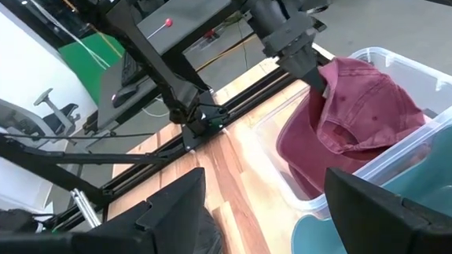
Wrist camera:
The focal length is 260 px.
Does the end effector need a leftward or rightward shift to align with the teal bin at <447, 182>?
right
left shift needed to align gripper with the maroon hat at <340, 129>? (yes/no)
no
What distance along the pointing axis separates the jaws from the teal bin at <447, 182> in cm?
21.8 centimeters
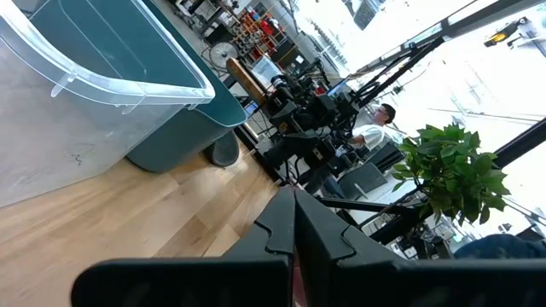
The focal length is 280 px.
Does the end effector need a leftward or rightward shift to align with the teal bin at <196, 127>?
left
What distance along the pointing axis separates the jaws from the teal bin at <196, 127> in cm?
22.3 centimeters
